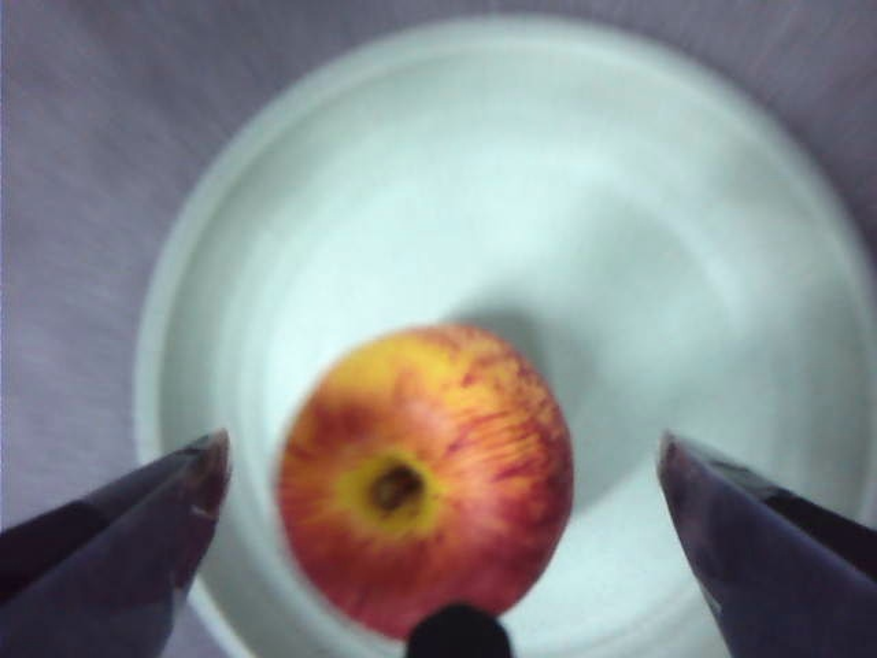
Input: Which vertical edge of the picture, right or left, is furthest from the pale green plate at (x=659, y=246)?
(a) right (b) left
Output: b
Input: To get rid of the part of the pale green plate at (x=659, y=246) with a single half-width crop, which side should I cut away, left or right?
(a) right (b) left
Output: a
